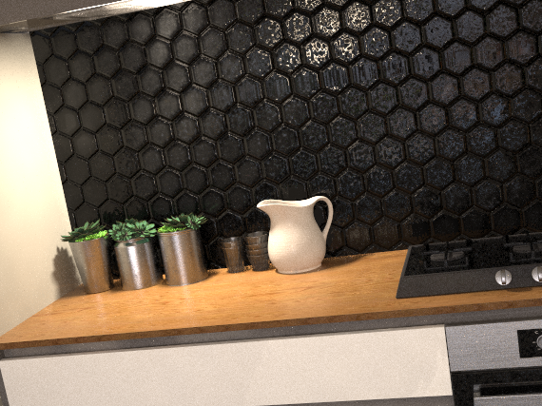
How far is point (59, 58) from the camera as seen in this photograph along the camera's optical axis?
8.73 feet

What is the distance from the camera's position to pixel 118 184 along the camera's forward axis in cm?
270

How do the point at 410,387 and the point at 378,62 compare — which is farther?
the point at 378,62

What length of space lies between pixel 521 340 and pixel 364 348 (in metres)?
0.36

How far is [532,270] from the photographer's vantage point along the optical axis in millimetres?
1961

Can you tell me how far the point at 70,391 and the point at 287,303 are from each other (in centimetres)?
62

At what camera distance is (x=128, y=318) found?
2.26 meters

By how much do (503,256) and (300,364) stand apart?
22.6 inches

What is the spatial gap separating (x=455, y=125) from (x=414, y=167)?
0.17m

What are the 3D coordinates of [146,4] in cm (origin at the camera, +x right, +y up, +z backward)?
(-35, 55, -238)

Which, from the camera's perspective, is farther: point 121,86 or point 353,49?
point 121,86

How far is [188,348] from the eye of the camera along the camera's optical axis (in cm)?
210

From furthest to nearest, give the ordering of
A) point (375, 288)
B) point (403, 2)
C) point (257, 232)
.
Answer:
point (257, 232) > point (403, 2) > point (375, 288)

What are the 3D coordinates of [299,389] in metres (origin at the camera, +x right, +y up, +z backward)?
(0.07, -0.46, -2.05)

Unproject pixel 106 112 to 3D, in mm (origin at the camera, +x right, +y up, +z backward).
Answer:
(-517, 284, -2662)

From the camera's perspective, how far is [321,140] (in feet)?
8.29

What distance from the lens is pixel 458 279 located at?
2.01m

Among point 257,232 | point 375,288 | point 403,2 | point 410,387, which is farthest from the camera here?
point 257,232

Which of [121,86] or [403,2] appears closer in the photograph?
[403,2]

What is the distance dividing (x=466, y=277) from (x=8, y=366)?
1220 mm

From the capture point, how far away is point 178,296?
7.92 ft

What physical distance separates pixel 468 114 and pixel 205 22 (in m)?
0.81

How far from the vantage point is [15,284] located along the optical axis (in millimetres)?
2397
